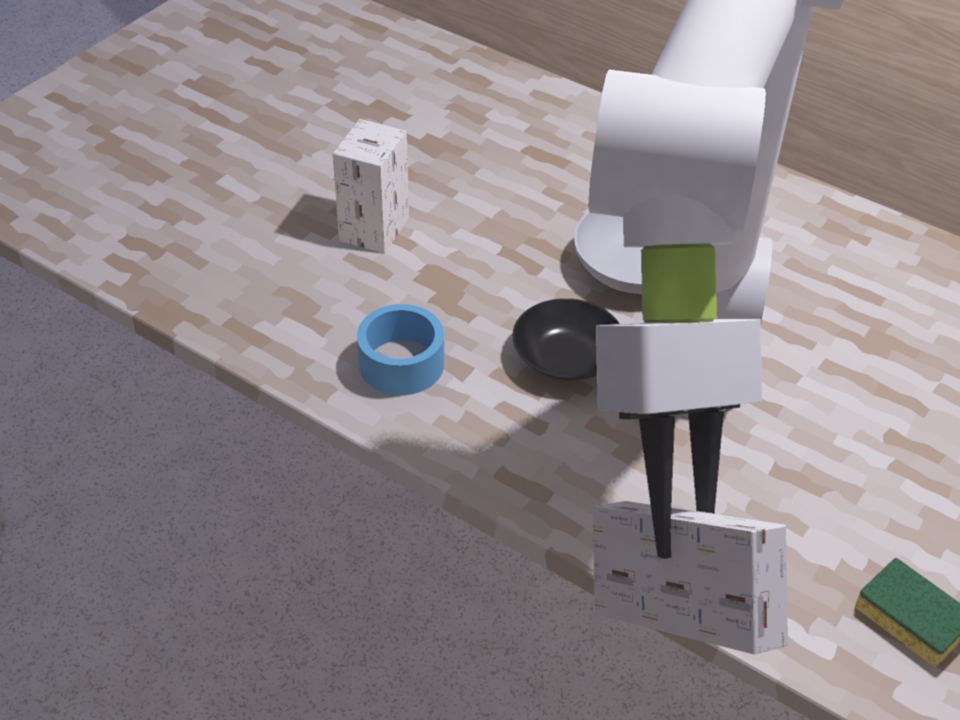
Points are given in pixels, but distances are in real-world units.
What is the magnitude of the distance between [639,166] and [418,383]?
569 millimetres

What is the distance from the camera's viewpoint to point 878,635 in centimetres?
129.0

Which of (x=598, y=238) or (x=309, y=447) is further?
(x=309, y=447)

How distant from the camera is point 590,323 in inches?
61.42

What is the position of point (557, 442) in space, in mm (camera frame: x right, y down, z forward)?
(83, 88, 1453)

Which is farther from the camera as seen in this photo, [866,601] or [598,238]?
[598,238]

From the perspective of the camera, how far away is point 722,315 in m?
1.39

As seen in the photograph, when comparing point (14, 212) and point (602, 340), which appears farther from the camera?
point (14, 212)

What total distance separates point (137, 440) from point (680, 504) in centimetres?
141.1

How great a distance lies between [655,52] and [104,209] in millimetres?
878

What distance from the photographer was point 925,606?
128.1 cm

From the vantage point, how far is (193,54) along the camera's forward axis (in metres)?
1.96

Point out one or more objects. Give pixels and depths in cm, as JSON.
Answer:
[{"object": "sponge", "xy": [912, 611], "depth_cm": 127.7}]

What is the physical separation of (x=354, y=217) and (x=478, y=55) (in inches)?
17.69

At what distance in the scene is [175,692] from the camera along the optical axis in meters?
2.16

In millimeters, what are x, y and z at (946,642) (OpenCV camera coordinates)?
(430, 260, 1253)

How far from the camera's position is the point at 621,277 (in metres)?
1.63

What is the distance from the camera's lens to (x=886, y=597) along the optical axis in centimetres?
128.7
